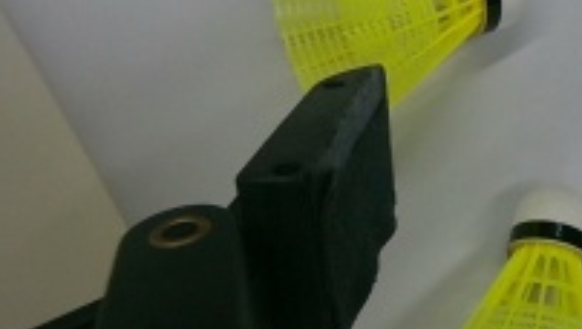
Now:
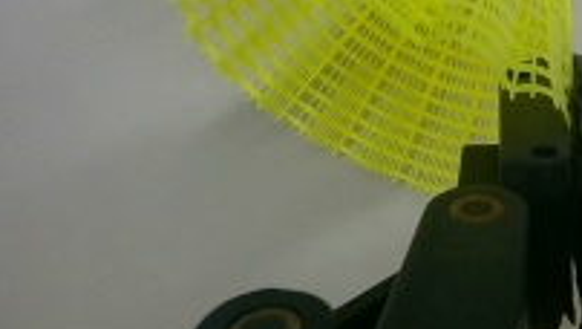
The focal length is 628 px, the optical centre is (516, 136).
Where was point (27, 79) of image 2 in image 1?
[226, 78]
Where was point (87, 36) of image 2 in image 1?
[259, 56]
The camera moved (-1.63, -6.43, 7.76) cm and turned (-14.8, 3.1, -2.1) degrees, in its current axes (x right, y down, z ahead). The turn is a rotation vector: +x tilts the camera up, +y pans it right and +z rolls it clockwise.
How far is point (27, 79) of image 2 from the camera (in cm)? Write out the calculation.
In image 1: (226, 78)
Lens distortion: too large to triangulate
Estimated depth ~ 11.3 cm
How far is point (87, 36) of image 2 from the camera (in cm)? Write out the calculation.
In image 1: (259, 56)
Lens distortion: small
Corrected for the turn = (259, 56) rotated by (14.8, -3.1, 2.1) degrees = (204, -134)
Parallax in y = -134 - 36 = -170 px
Pixels from centre = -134 - 136 = -270 px
Depth = (focal length * move down - pixels from centre * move ahead) / parallax = (628 * (-6.43) - (-270) * 7.76) / (-170) = (-4038.04 - (-2095.2)) / (-170) = -1942.84 / (-170) = 11.4 cm
